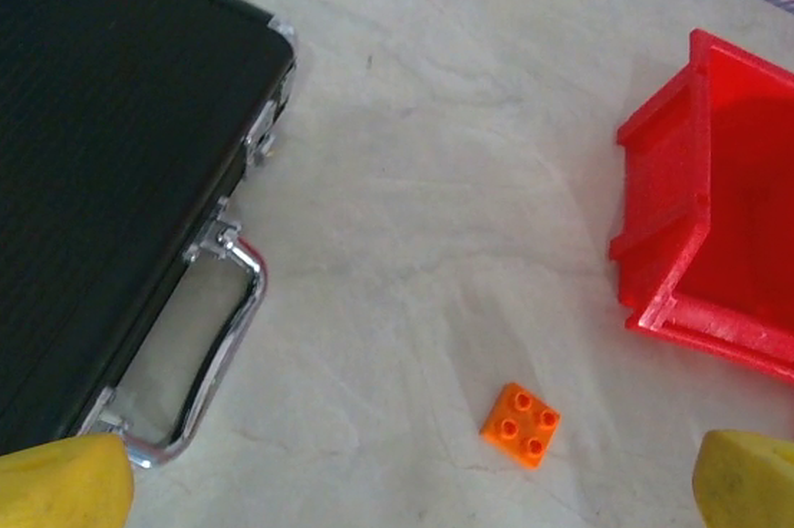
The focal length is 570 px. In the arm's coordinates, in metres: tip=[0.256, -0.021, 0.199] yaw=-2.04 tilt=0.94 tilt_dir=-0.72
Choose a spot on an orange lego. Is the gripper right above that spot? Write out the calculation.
Orange lego: at (521, 423)
Going straight down, the gripper lands at: (281, 498)
Offset right in the image ≈ 0.114 m
Offset up in the image ≈ 0.033 m
Image right, in the arm's axes = (cos(yaw), sin(yaw)) = (cos(-2.04), sin(-2.04)) = (-0.452, -0.892)
Image up, in the arm's axes = (-sin(yaw), cos(yaw)) = (0.892, -0.452)
Move = offset right * image right + offset up * image up = 0.114 * (-0.452, -0.892) + 0.033 * (0.892, -0.452) = (-0.022, -0.117) m
Goal = tip + move = (0.256, -0.021) + (-0.022, -0.117) = (0.234, -0.138) m
Distance to move = sqrt((-0.022)^2 + (-0.117)^2) = 0.119 m
Lined up (within 0.02 m)? 0.119 >= 0.02, so no
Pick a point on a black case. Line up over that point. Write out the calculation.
Black case: at (117, 79)
Going straight down, the gripper lands at: (281, 498)
Offset right in the image ≈ -0.089 m
Offset up in the image ≈ 0.157 m
Image right, in the arm's axes = (cos(yaw), sin(yaw)) = (cos(-2.04), sin(-2.04)) = (-0.452, -0.892)
Image up, in the arm's axes = (-sin(yaw), cos(yaw)) = (0.892, -0.452)
Move = offset right * image right + offset up * image up = -0.089 * (-0.452, -0.892) + 0.157 * (0.892, -0.452) = (0.180, 0.008) m
Goal = tip + move = (0.256, -0.021) + (0.180, 0.008) = (0.436, -0.013) m
Distance to move = sqrt(0.180^2 + 0.008^2) = 0.180 m
Lined up before the move (within 0.02 m)? 0.180 >= 0.02, so no
